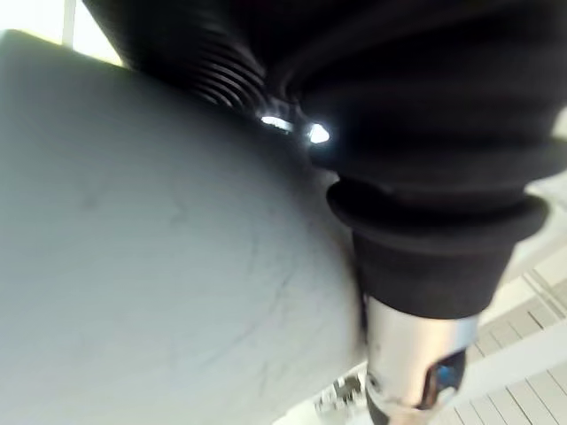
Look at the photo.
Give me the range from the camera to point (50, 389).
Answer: 4.7 cm
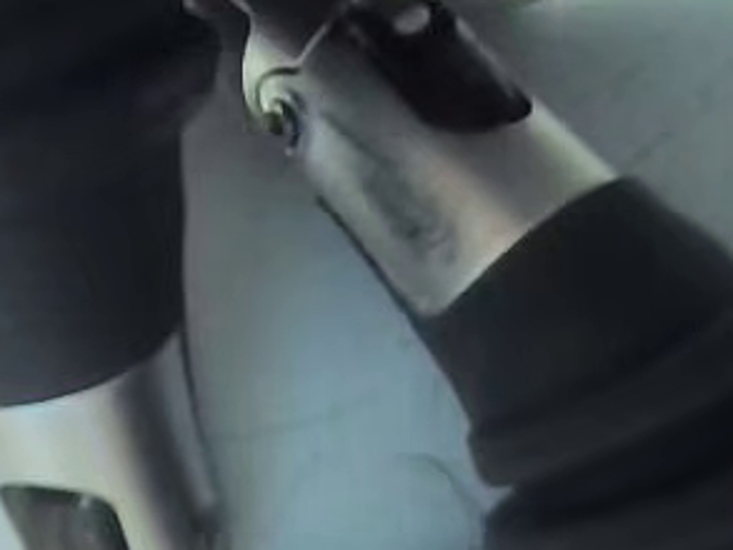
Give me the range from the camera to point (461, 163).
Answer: 7.8 cm
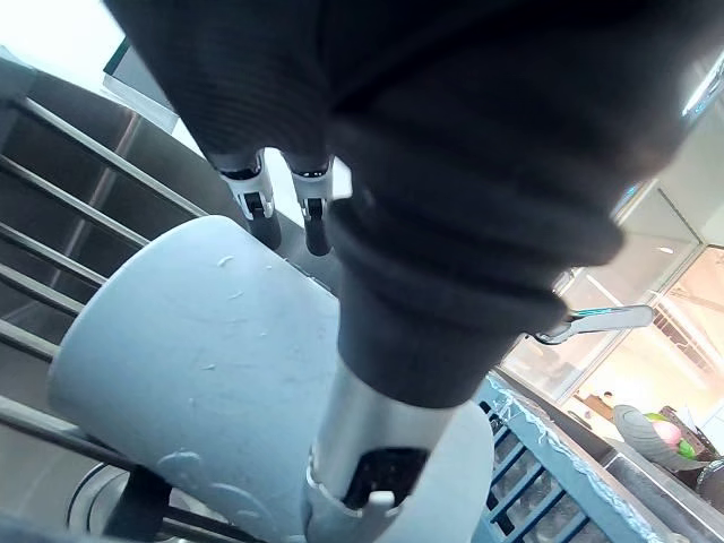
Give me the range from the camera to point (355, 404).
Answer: 7.1 cm
